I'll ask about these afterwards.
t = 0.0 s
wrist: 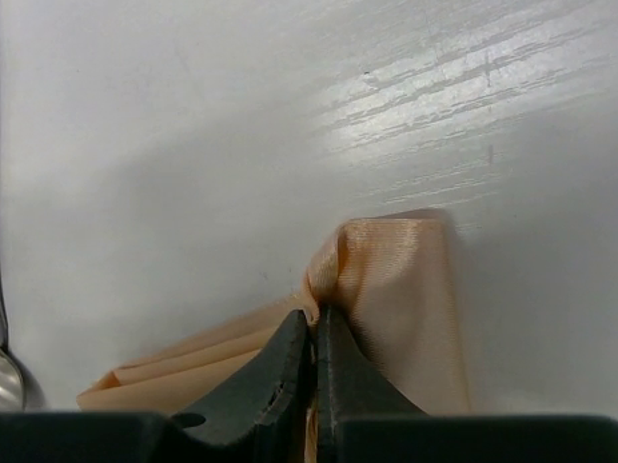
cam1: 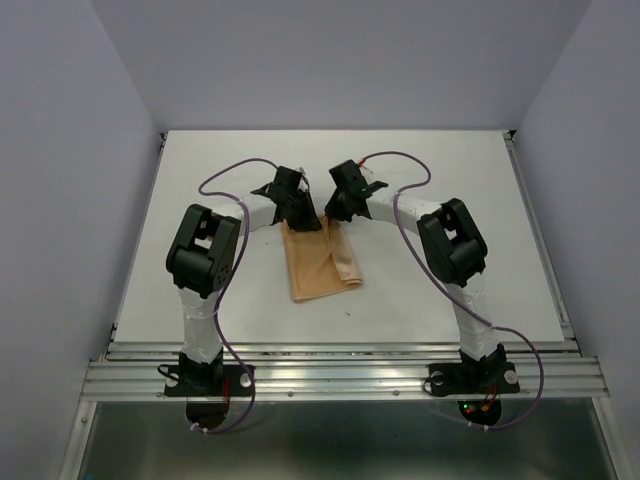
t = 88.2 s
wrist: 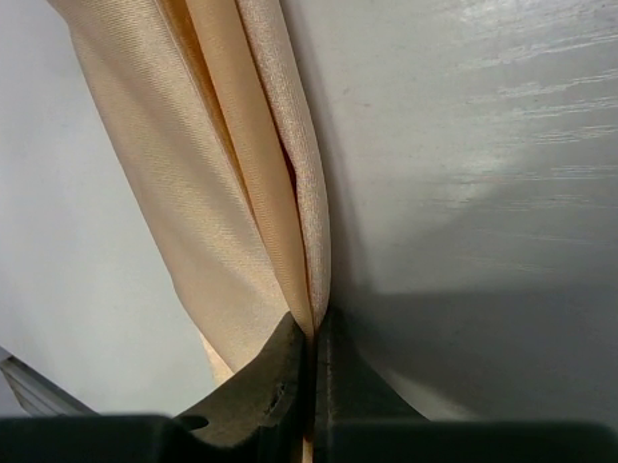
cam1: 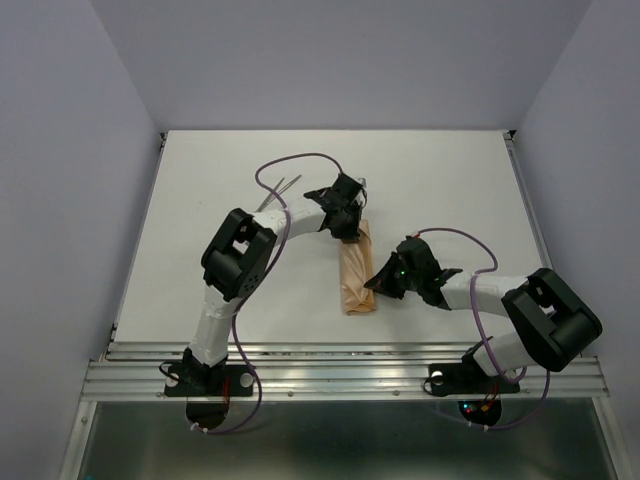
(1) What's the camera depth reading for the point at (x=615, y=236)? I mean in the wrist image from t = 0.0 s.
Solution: Maybe 10.6 cm.
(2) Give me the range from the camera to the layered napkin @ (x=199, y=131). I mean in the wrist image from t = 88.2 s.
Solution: 14.4 cm or so.
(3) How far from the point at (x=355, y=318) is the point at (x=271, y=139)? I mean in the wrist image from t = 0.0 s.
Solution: Around 5.3 cm.
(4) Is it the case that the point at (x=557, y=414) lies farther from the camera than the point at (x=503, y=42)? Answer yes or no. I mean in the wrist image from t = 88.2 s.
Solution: yes
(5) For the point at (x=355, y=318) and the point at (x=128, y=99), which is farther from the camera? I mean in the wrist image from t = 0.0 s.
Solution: Farther: the point at (x=128, y=99)
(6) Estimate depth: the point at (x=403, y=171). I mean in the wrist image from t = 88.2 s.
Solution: It's 11.3 cm away.
